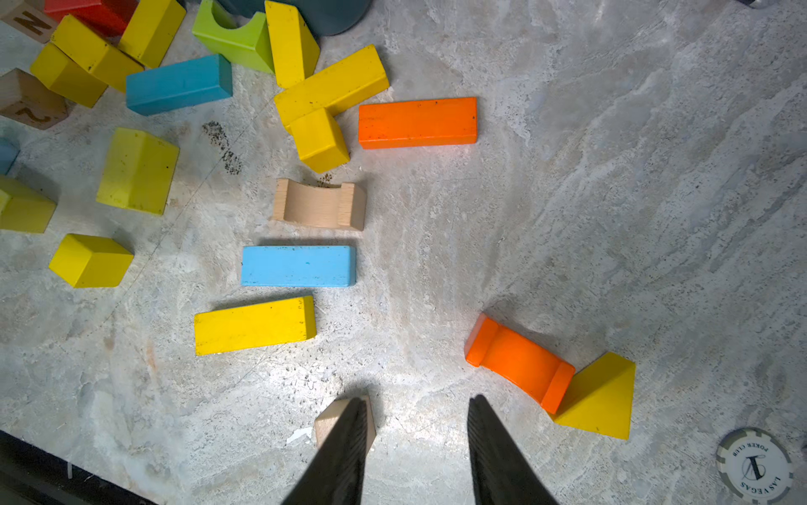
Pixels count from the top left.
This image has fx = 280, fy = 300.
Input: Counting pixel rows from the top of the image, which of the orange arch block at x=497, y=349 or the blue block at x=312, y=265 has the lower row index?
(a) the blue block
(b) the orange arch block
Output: (a)
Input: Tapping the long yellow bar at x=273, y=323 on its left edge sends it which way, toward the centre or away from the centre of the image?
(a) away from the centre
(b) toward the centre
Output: (b)
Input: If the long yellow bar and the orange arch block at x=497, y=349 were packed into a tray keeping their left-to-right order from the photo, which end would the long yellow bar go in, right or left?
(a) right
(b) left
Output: (b)
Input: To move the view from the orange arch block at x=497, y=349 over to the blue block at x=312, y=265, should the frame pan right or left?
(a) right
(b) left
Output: (b)
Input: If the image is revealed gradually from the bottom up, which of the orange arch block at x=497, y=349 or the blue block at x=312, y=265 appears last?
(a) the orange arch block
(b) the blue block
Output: (b)
